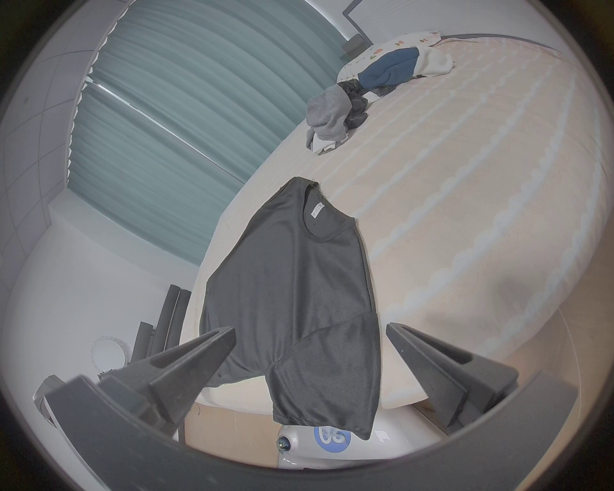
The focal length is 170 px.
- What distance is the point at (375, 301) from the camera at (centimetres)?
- 16.9 cm
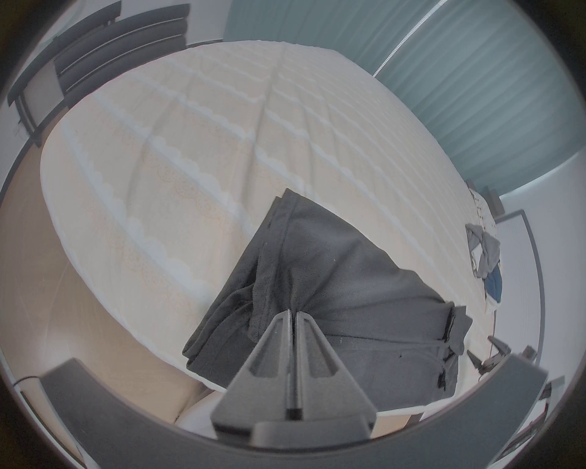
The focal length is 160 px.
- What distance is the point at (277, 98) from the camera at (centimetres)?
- 21.6 cm
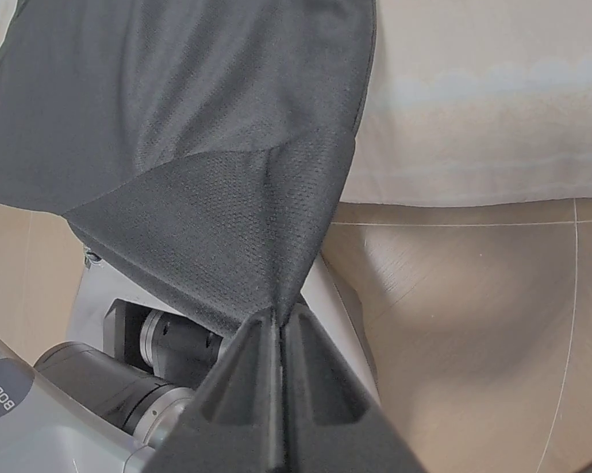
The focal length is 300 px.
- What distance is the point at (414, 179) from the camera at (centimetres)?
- 20.8 cm
